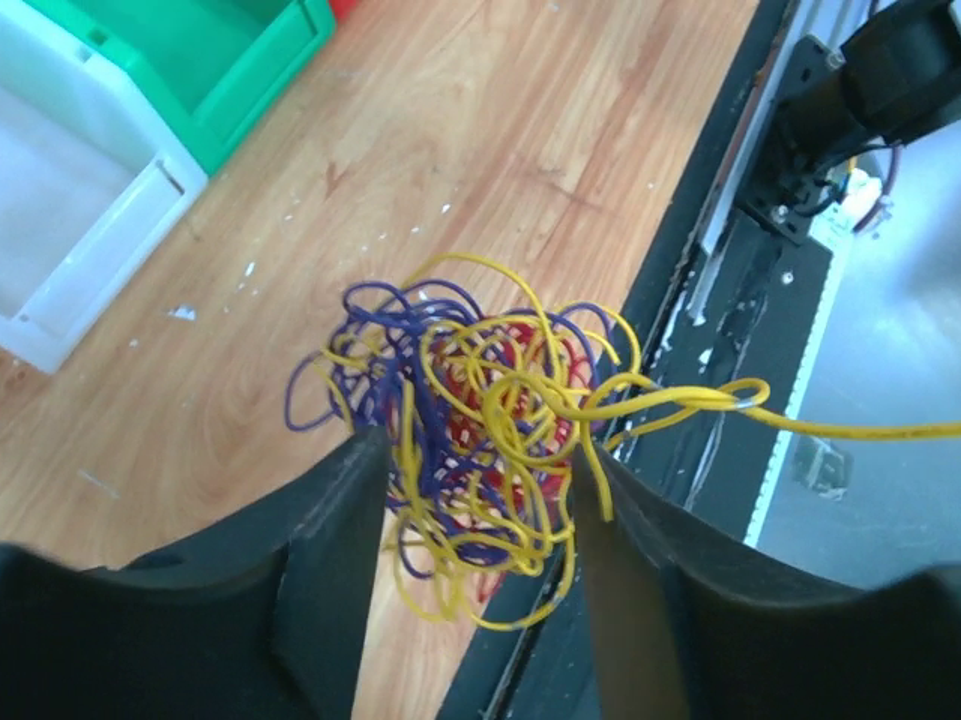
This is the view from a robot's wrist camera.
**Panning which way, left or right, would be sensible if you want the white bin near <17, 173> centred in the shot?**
Left.

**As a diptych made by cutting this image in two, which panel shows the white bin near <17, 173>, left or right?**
Left.

